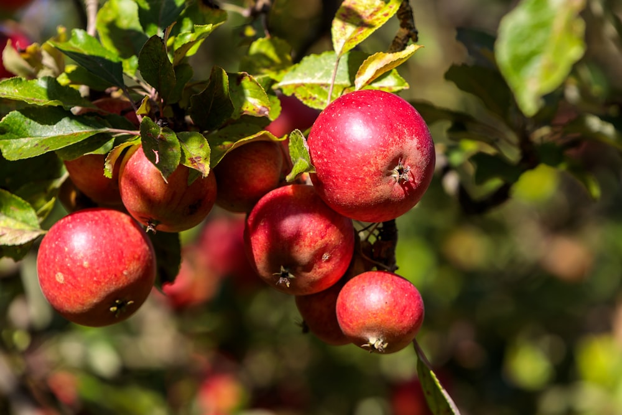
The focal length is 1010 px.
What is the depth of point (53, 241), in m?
0.563
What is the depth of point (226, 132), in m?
0.559
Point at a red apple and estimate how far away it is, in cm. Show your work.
Location: (371, 155)
Endpoints: (354, 92), (387, 219)
Size in the image = √((387 - 354)² + (219 - 92)²) = 131 px
Actual size ≈ 6.8 cm
Distance from the camera = focal length × actual size / size in the image = 1010 × 6.8 / 131 = 52.4 cm
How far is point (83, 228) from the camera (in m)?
0.559
